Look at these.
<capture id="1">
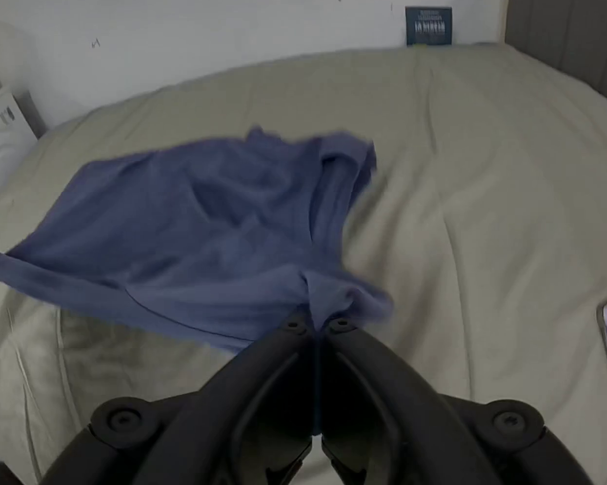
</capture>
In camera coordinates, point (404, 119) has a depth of 398 millimetres.
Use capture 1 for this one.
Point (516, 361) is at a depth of 183 millimetres.
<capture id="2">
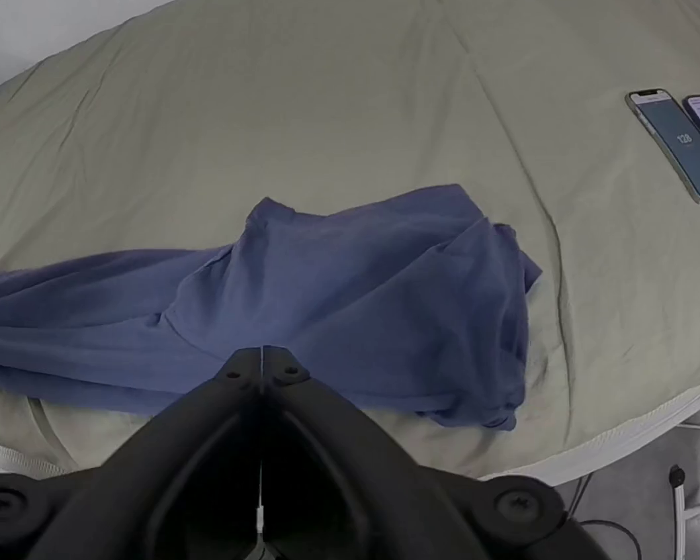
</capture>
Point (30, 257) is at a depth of 335 millimetres.
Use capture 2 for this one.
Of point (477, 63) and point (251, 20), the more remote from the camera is point (251, 20).
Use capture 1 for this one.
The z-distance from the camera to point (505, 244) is 245 millimetres.
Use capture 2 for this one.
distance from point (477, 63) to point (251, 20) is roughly 422 millimetres
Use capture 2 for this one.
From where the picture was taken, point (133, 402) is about 250 millimetres away.
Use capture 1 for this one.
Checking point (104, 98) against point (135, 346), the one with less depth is point (135, 346).
